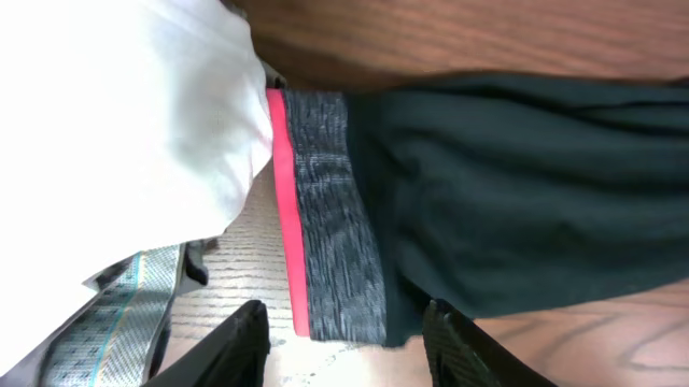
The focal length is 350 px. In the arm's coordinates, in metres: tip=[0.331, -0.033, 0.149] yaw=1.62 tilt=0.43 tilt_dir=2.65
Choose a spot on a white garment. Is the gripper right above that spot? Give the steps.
White garment: pixel (137, 132)
Where the gripper would land: (294, 221)
Offset right in the image ≈ -0.066 m
Offset up in the image ≈ 0.051 m
Image right, in the arm's axes = (cos(yaw), sin(yaw)) = (cos(1.62), sin(1.62)) = (-0.049, 0.999)
Image up, in the arm's axes = (-sin(yaw), cos(yaw)) = (-0.999, -0.049)
Move = offset right · image right + offset up · image up = -0.066 · (-0.049, 0.999) + 0.051 · (-0.999, -0.049) = (-0.048, -0.068) m
New position = tip + move = (0.331, -0.033) + (-0.048, -0.068) = (0.283, -0.101) m
Length of the move = √((-0.048)² + (-0.068)²) = 0.083 m
Lined up (within 0.02 m)? 0.083 ≥ 0.02, so no
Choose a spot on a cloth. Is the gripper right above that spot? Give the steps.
Cloth: pixel (493, 199)
Where the gripper would land: (294, 221)
Offset right in the image ≈ 0.157 m
Offset up in the image ≈ 0.014 m
Image right, in the arm's axes = (cos(yaw), sin(yaw)) = (cos(1.62), sin(1.62)) = (-0.049, 0.999)
Image up, in the arm's axes = (-sin(yaw), cos(yaw)) = (-0.999, -0.049)
Move = offset right · image right + offset up · image up = 0.157 · (-0.049, 0.999) + 0.014 · (-0.999, -0.049) = (-0.022, 0.156) m
New position = tip + move = (0.331, -0.033) + (-0.022, 0.156) = (0.309, 0.123) m
Length of the move = √((-0.022)² + 0.156²) = 0.158 m
Lined up (within 0.02 m)? 0.158 ≥ 0.02, so no
